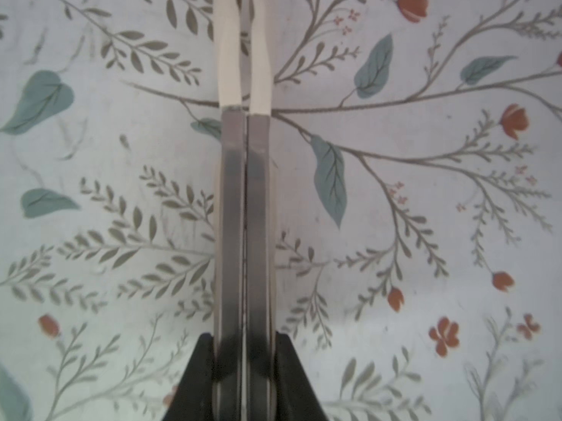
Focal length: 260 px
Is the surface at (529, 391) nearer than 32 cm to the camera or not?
yep

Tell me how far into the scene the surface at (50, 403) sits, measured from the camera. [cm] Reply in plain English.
About 9.7 cm.

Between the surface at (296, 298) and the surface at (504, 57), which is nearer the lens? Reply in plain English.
The surface at (296, 298), by the look of it.

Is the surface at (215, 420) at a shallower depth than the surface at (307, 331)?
yep

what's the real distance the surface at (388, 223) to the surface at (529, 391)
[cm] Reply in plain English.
Approximately 11.1 cm.

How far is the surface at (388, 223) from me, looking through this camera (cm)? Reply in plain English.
It's 13.0 cm away.

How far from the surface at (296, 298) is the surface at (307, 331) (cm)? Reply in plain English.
It comes to 1.5 cm.

